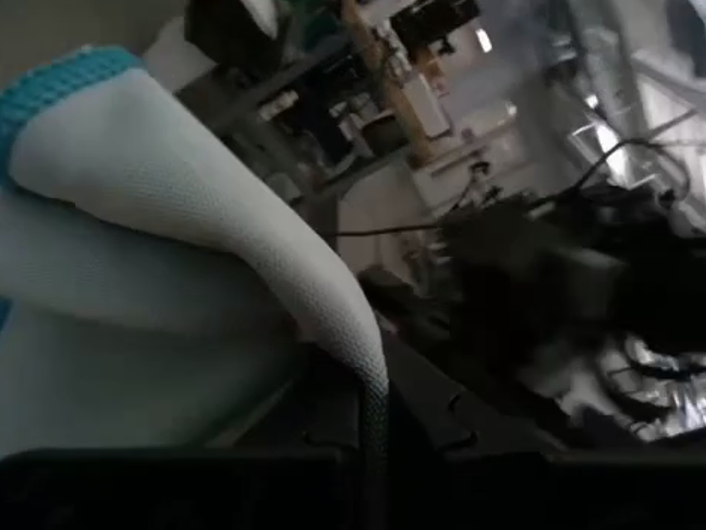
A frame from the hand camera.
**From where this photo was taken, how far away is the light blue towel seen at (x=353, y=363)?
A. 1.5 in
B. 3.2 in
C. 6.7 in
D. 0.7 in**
B

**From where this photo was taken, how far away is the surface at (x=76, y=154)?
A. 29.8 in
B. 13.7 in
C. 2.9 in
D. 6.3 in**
C

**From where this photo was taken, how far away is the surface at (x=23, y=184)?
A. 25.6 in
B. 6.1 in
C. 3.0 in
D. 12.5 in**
C

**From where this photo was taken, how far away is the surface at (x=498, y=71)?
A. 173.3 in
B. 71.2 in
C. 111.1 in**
A

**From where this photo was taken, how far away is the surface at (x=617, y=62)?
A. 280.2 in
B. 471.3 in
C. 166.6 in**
C

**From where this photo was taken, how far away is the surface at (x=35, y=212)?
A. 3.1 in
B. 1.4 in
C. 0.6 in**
A

